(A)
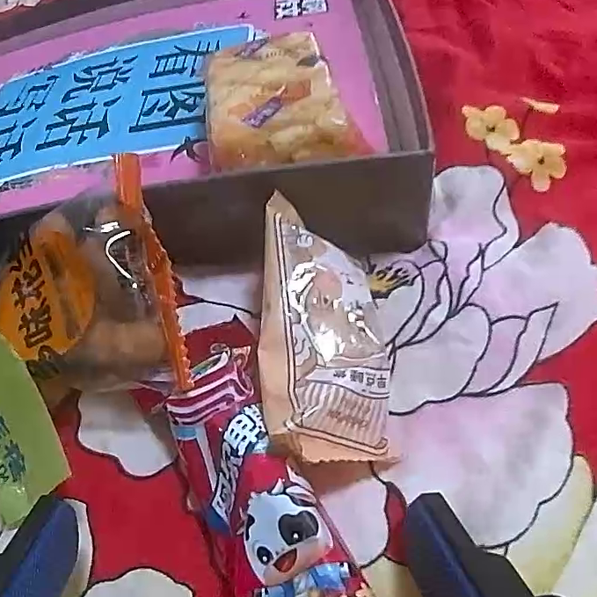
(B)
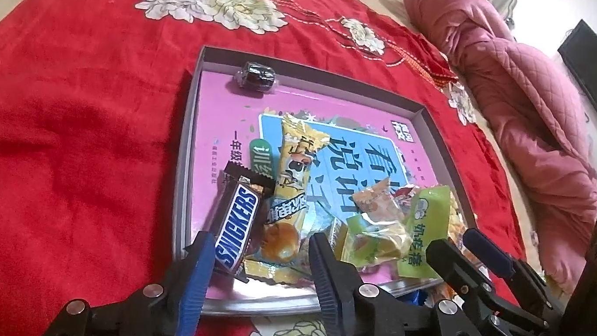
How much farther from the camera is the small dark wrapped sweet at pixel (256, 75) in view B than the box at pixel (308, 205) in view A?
8.4 cm
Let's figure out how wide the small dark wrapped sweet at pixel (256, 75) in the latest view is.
roughly 3.9 cm
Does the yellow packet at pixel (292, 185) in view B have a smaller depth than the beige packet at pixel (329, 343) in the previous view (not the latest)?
no
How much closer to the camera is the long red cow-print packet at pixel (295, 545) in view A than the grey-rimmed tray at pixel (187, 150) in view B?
7.5 cm
